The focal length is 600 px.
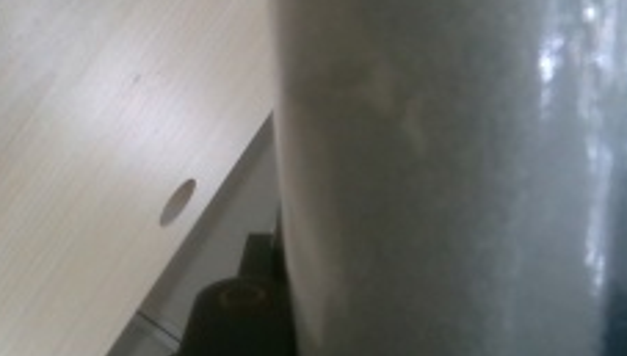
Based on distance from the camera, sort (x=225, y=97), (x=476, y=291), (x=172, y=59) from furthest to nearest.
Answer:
(x=225, y=97), (x=172, y=59), (x=476, y=291)

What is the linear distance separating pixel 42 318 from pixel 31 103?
0.197 meters

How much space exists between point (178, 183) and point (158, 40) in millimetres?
188

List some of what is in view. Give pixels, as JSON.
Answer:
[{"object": "bag", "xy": [462, 175]}]

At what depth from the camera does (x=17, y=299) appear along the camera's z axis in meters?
0.375

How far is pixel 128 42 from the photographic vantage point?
33.6 cm

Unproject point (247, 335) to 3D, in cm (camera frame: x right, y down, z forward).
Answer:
(-0.8, 1.9, 7.4)

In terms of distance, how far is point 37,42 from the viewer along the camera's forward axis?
0.265 meters

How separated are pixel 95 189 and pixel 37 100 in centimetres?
11.4

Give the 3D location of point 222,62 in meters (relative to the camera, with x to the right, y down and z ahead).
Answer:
(-0.072, -0.093, 0.479)

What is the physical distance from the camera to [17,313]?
0.382 meters

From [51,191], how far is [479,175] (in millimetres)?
330

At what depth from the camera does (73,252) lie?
1.344ft

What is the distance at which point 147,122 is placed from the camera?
1.351 ft

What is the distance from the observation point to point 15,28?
0.248 meters

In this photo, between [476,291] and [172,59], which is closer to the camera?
[476,291]

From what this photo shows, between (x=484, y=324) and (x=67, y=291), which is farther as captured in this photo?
(x=67, y=291)

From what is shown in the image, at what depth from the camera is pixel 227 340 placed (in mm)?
73
